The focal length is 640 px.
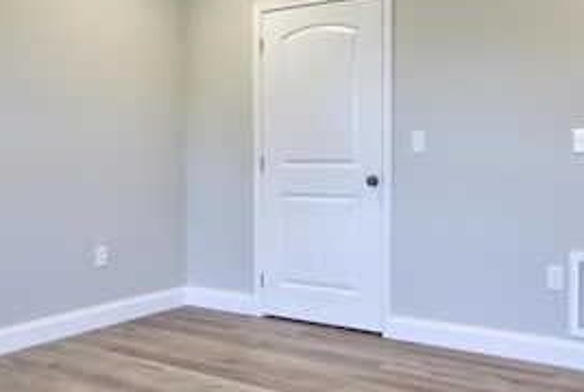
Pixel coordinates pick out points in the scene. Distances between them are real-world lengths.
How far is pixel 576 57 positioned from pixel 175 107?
2.68 m

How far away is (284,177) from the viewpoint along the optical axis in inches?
163

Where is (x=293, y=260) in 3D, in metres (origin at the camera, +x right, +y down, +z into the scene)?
(0.02, 0.40, 4.14)

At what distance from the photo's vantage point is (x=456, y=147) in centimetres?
342

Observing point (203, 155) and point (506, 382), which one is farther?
point (203, 155)

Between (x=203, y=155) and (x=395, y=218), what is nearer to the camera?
(x=395, y=218)

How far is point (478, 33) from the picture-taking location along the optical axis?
10.9 ft

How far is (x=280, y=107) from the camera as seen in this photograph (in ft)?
13.5

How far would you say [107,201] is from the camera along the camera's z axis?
4135 millimetres

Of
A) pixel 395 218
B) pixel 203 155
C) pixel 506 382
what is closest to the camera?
pixel 506 382

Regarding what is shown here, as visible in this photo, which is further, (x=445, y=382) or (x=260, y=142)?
(x=260, y=142)

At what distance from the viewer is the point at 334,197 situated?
12.9 feet

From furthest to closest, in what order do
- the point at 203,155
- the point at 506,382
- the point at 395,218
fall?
the point at 203,155, the point at 395,218, the point at 506,382

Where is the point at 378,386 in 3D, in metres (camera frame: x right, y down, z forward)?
(0.41, 0.87, 2.96)

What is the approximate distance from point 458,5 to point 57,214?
257 centimetres

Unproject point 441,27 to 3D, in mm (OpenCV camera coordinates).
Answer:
(833, -934, 3430)

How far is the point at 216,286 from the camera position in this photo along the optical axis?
4.53m

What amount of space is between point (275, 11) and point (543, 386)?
106 inches

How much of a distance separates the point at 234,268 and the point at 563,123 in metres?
2.37

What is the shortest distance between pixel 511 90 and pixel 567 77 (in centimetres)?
29

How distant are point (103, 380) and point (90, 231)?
1144 millimetres

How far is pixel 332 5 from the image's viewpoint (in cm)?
384

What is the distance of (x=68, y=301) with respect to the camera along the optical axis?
394 centimetres
